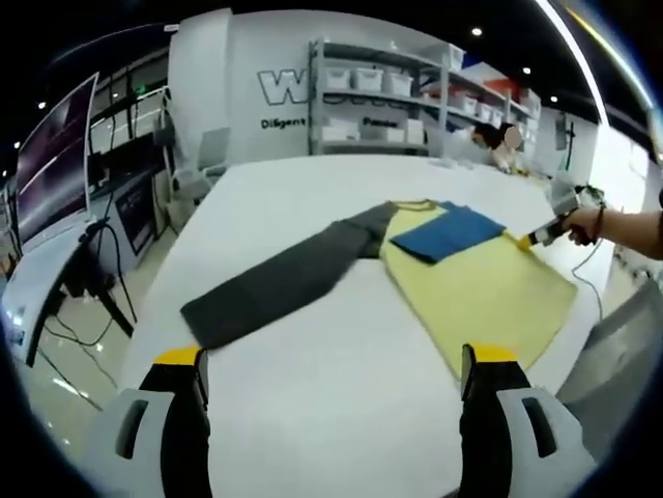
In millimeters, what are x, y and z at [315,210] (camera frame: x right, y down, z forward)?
(-46, -83, 472)

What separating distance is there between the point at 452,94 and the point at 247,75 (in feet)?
9.521

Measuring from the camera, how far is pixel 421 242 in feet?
1.161

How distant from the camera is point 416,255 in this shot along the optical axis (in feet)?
1.075

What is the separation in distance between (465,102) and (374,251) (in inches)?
123.22

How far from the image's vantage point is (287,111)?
2.209 meters

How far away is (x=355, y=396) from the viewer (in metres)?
0.158

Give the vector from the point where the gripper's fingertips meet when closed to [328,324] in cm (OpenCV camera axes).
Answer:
(-0.6, 3.0, 10.3)

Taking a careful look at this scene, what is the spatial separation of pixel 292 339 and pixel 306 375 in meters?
0.043

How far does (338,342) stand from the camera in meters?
0.206

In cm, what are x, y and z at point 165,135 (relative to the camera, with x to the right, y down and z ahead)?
(-174.2, -115.0, 150.4)

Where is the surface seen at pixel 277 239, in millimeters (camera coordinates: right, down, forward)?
(-102, -16, 371)

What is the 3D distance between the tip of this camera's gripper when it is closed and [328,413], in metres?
0.088

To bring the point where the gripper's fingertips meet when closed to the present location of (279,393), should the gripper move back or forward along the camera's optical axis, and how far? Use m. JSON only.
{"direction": "forward", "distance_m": 0.033}

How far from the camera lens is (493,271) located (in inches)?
11.62

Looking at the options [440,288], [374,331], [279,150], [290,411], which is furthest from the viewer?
[279,150]

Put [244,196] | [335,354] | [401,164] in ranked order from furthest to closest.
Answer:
[401,164] > [244,196] > [335,354]

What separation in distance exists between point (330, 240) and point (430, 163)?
0.943 metres

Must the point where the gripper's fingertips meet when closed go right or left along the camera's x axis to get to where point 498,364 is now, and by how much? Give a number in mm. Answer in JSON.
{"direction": "right", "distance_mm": 74}

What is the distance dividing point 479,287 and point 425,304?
3.95 inches

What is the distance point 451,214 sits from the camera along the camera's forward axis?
17.96 inches

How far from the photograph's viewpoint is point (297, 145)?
8.100 feet

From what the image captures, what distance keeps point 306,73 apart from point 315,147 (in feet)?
3.259

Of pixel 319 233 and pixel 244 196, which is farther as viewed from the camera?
pixel 244 196

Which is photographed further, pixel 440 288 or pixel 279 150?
pixel 279 150

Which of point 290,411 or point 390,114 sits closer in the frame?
point 290,411

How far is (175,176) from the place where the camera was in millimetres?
1771
